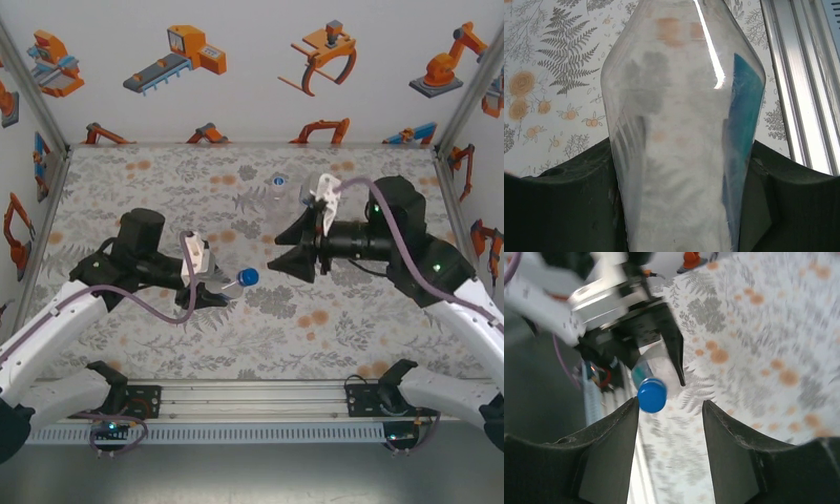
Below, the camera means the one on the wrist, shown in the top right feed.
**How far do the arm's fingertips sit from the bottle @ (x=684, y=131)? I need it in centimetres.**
Approx. 7.4 centimetres

